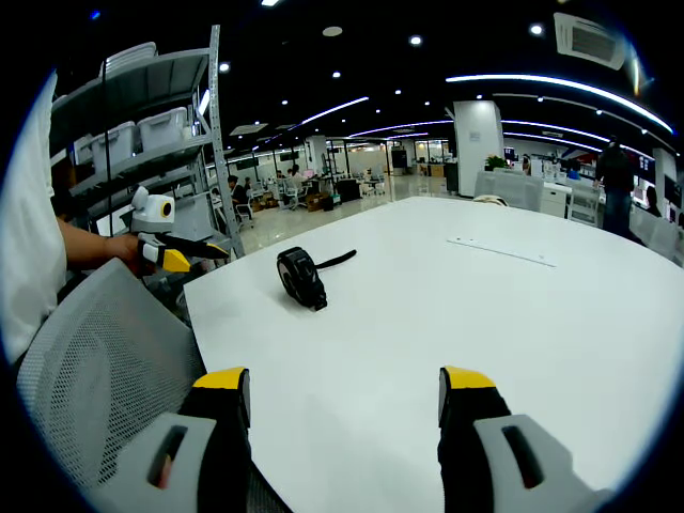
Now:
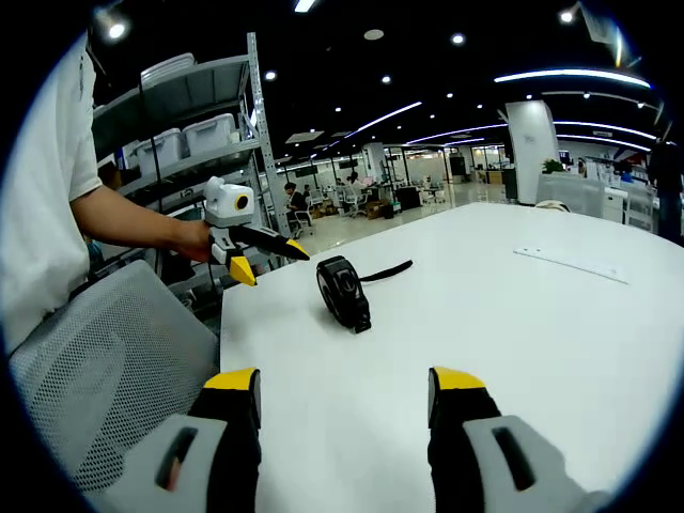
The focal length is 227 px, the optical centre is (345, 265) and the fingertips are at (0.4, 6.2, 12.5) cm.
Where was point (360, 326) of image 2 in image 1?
[318, 304]
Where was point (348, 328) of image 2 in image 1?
[308, 307]
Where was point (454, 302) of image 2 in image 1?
[396, 283]
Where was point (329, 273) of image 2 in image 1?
[291, 261]
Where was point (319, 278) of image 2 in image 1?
[279, 266]
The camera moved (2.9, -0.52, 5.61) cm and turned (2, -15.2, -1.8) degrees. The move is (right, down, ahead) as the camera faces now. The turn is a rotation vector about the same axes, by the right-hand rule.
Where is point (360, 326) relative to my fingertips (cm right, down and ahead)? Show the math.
Same point in image 1: (318, 304)
Lens distortion: small
Corrected for the turn = (318, 304) rotated by (-2, 15.2, 1.8) degrees = (377, 312)
Parallax in x = 377 - 360 = 17 px
Pixels from centre = 377 - 345 = 32 px
Depth = (focal length * move right - pixels from centre * move ahead) / parallax = (227 * 2.9 - 32 * 5.61) / 17 = (658.3 - 179.52) / 17 = 478.78 / 17 = 28.2 cm
Right of the camera: about 1.9 cm
Down from the camera: about 7.8 cm
From the fingertips = (right, down, depth) - fingertips = (1.9, 7.8, 28.2) - (0.4, 6.2, 12.5) = (1.5, 1.6, 15.7) cm
Would closing now pinch that exact spot? no
